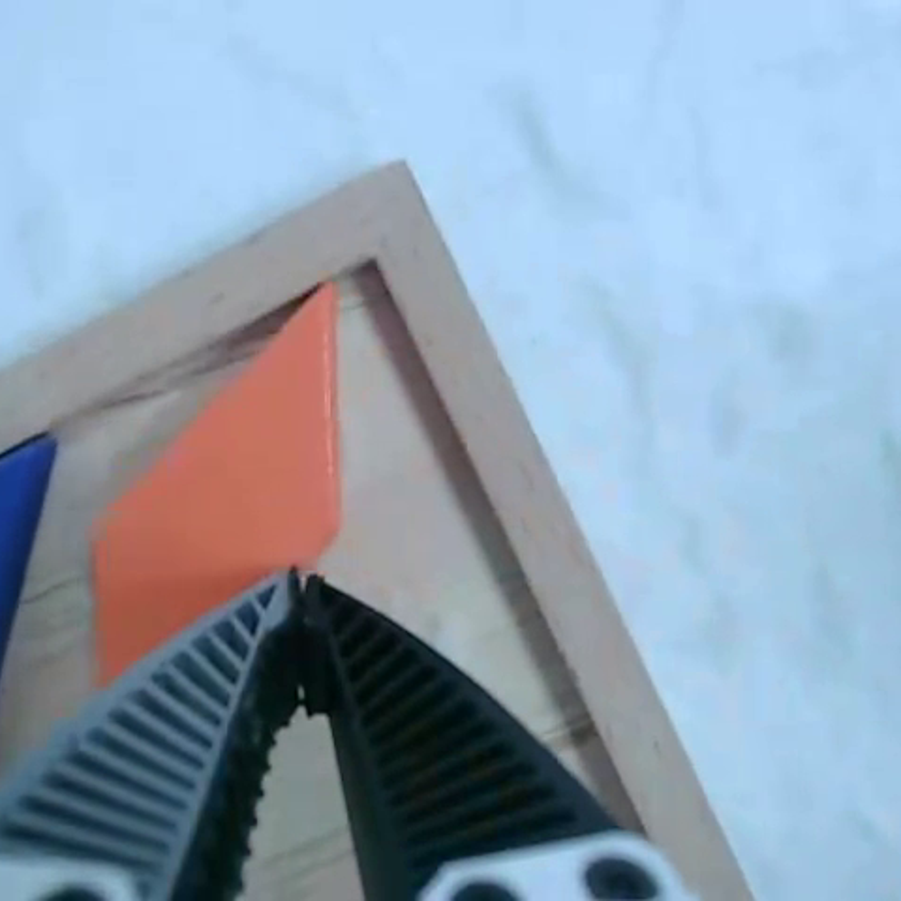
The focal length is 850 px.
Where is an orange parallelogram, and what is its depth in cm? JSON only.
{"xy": [237, 505], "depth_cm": 11.7}
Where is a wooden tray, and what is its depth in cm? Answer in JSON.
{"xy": [462, 543], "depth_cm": 11.8}
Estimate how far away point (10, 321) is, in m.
0.112
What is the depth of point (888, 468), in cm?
11.5
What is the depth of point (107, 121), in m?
0.106
